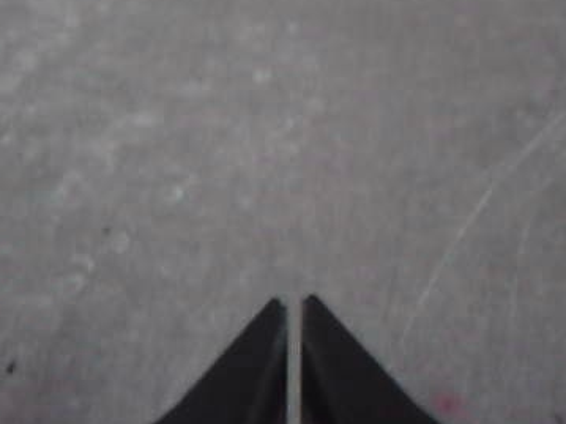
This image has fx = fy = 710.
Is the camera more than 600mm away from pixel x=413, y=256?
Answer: no
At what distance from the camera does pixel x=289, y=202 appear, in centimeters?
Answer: 35.7cm
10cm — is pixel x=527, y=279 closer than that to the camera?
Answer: no
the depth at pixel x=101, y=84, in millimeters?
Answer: 457mm
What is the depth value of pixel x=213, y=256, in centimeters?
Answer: 32.4cm
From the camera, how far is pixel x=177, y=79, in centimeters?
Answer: 46.3cm
